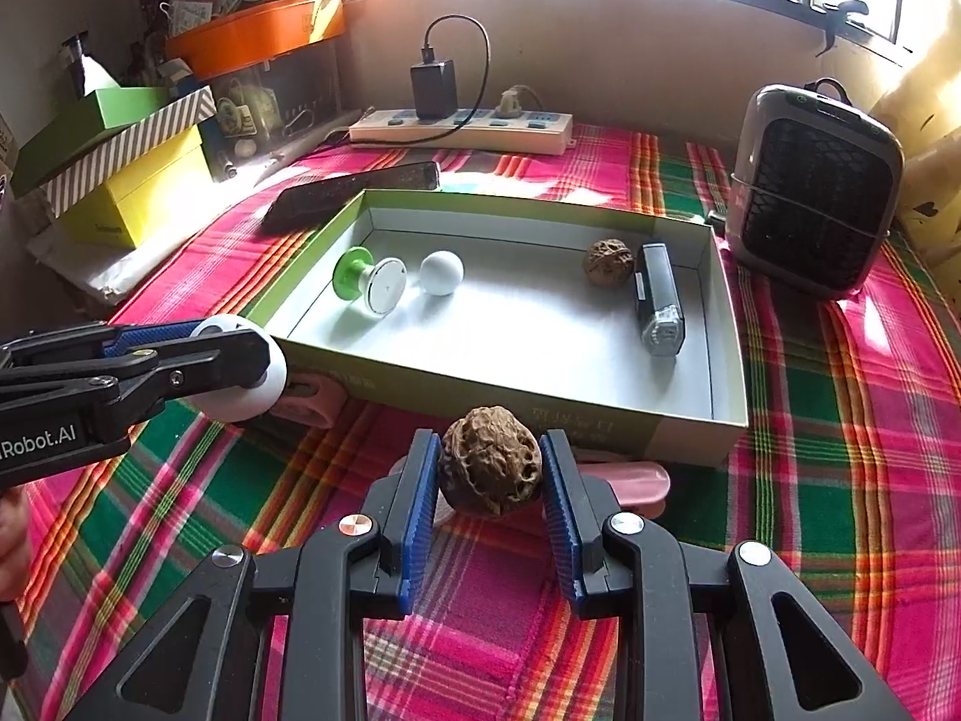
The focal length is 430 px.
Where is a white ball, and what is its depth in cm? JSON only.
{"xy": [443, 271], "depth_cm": 23.9}
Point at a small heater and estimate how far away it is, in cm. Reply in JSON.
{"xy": [819, 170], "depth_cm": 18.5}
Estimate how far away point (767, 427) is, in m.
0.175
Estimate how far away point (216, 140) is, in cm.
50.7
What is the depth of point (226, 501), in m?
0.166
